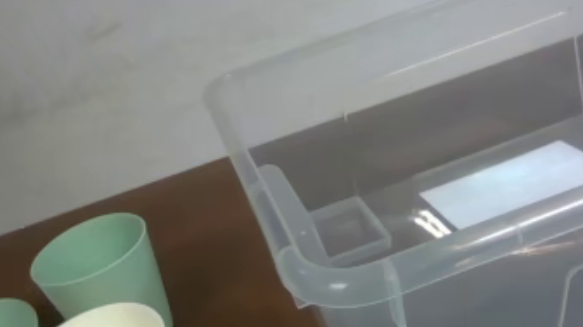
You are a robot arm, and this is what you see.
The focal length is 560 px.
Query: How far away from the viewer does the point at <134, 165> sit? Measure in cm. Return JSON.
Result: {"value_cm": 61.1}
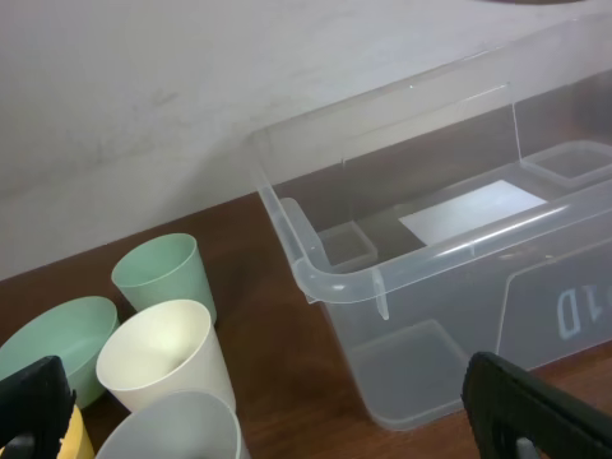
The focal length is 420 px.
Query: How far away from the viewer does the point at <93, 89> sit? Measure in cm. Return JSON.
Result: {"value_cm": 52.2}
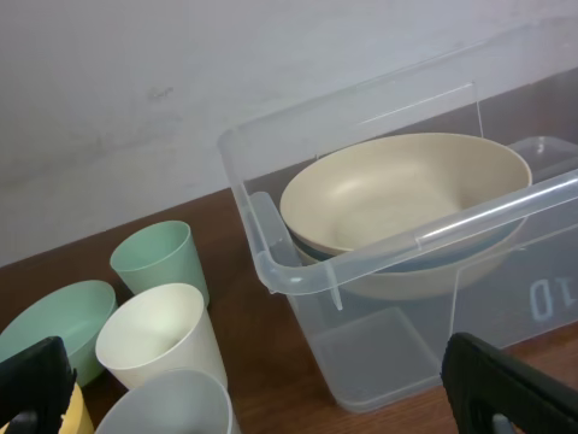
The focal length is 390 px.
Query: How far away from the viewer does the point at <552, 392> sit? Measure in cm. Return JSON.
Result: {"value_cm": 6.8}
